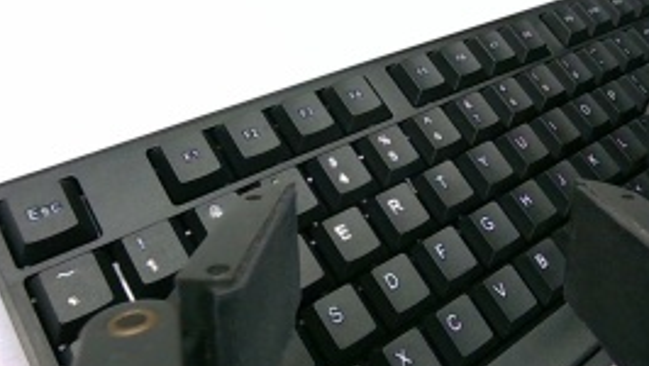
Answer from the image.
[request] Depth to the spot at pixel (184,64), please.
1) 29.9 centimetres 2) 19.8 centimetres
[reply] 2)
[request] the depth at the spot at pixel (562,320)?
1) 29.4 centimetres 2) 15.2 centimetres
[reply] 2)
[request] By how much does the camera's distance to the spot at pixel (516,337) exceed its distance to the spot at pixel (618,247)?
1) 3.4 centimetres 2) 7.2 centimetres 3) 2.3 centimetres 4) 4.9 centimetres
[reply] 2)
